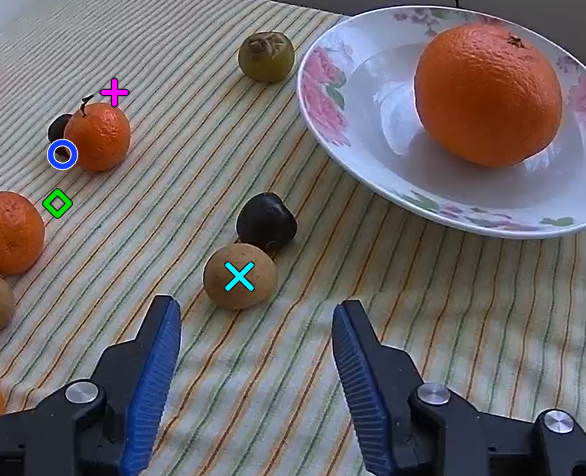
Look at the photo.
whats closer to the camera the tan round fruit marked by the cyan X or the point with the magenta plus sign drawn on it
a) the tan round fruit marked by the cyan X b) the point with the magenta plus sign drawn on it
a
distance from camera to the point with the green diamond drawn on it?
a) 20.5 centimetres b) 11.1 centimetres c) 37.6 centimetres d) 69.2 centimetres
a
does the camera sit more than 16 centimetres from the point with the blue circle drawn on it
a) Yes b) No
a
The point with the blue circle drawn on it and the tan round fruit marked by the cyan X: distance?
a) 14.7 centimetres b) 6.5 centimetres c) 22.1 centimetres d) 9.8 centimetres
a
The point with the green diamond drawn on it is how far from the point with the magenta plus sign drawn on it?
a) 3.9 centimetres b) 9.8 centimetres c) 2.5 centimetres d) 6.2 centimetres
b
